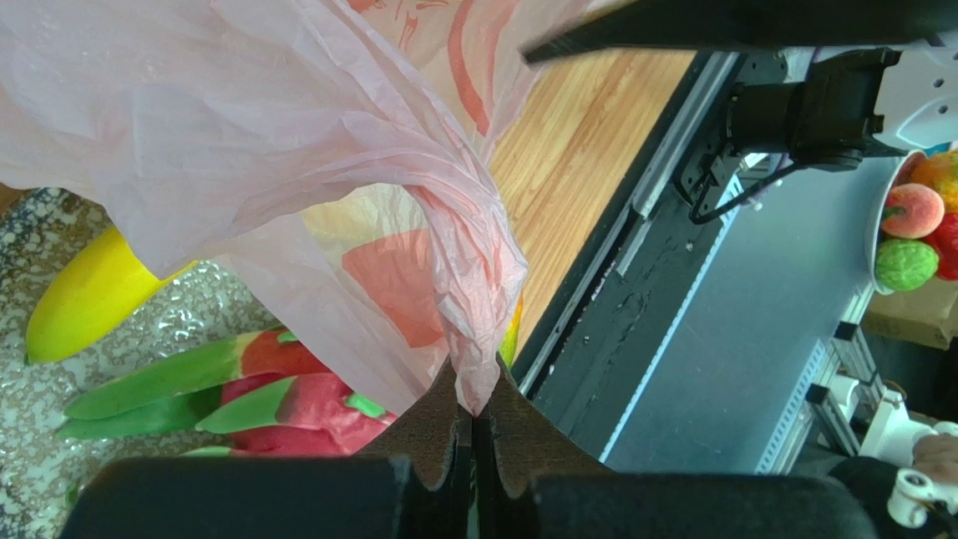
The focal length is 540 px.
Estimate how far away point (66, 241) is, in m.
0.23
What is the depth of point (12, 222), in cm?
21.1
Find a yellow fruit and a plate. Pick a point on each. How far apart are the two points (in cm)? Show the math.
Yellow fruit: at (105, 283), depth ≈ 21.9 cm
Plate: at (16, 467), depth ≈ 23.4 cm
Offset in the image plane ≈ 9.5 cm
Depth offset = 23.4 - 21.9 = 1.5 cm
Straight-line distance = sqrt(offset in the image plane^2 + depth offset^2) = sqrt(9.5^2 + 1.5^2) = 9.6 cm
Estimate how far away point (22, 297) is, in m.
0.22
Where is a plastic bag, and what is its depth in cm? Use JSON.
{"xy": [231, 109], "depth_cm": 14.0}
